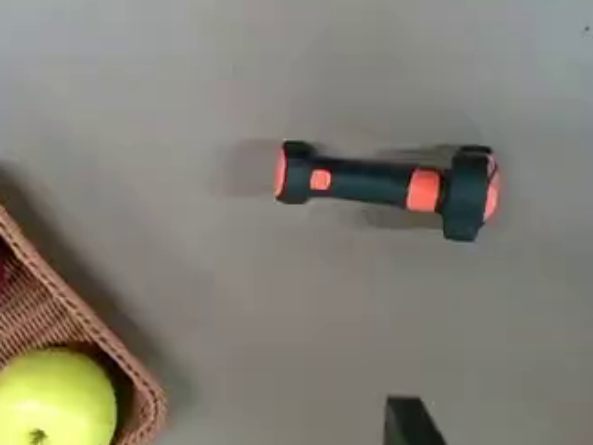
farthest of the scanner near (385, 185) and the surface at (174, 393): the surface at (174, 393)
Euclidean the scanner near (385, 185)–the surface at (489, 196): 78 millimeters
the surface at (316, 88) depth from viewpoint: 607 millimeters
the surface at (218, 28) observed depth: 589 millimeters
